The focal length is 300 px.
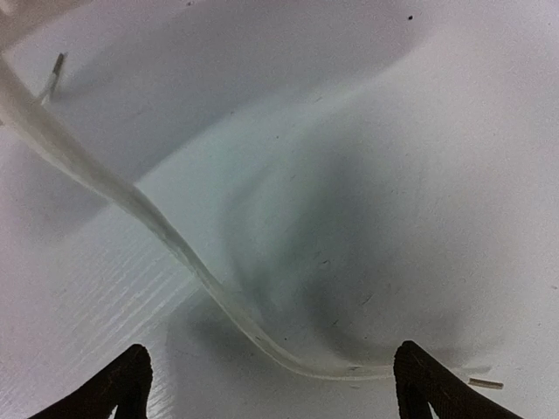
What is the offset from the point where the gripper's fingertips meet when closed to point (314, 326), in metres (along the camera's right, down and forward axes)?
(0.014, -0.005, 0.019)

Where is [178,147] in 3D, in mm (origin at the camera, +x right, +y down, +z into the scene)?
(-43, -29, 131)

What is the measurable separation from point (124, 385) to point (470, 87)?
21.7 cm

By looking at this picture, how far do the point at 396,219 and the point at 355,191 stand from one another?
0.022 meters

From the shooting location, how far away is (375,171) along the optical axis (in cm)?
12.9

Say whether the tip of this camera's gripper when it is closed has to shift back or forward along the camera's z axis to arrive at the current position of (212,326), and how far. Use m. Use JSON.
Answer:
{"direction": "forward", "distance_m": 0.018}

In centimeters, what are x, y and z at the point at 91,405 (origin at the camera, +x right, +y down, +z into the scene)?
(-4.6, 4.9, 5.5)

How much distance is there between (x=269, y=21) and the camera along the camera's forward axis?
0.496 ft

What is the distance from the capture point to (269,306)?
0.115 metres

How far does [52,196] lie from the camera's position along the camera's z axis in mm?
124

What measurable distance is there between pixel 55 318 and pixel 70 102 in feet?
0.383

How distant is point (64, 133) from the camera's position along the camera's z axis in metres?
0.133

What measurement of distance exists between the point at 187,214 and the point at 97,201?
4.6 cm

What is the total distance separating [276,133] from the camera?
0.436 feet

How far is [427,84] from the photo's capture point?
14.3 centimetres

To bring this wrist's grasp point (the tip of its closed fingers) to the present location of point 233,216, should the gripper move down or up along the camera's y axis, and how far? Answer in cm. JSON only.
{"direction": "up", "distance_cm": 4.8}

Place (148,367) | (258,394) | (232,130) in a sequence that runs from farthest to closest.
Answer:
(232,130) > (258,394) > (148,367)

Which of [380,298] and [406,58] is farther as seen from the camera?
[406,58]

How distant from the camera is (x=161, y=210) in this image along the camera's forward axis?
0.405 ft

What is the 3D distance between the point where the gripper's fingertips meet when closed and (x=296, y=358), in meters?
0.019

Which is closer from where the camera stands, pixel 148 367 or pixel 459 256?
pixel 148 367

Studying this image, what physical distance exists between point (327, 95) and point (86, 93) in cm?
13.2

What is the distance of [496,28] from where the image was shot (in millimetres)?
163

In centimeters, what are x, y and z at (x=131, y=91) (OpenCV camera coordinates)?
(-7.5, -6.3, 13.9)

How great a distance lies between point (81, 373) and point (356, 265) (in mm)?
133

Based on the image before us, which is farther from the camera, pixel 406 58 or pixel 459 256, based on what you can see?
pixel 406 58

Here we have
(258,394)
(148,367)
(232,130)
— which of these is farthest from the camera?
(232,130)
